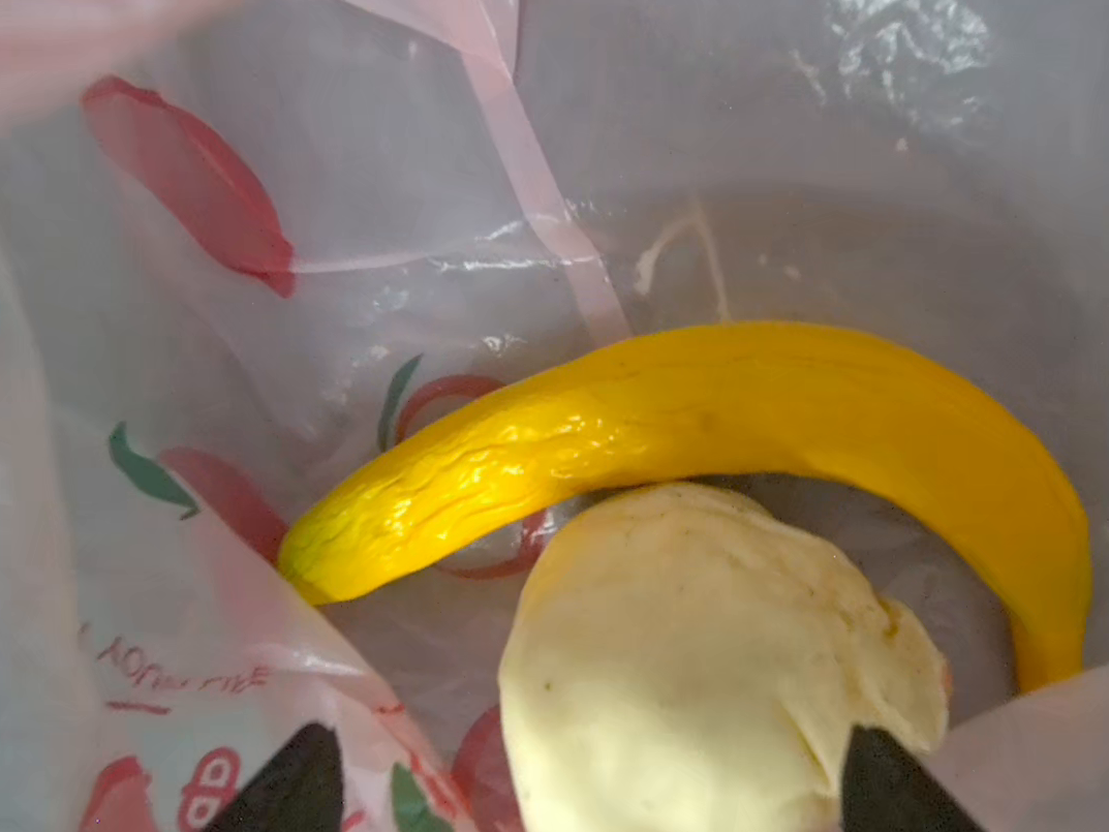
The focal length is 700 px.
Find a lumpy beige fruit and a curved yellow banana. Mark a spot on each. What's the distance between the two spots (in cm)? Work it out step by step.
Lumpy beige fruit: at (705, 651), depth ≈ 12.1 cm
Curved yellow banana: at (760, 397), depth ≈ 13.5 cm
Offset across the image ≈ 4.3 cm
Depth offset = 13.5 − 12.1 = 1.4 cm
Distance = √(offset across the image² + depth offset²) = √(4.3² + 1.4²) = 4.5 cm
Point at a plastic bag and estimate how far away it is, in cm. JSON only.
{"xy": [1105, 69], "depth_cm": 14.5}
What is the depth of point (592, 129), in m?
0.159
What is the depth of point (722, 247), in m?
0.159
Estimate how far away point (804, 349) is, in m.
0.135
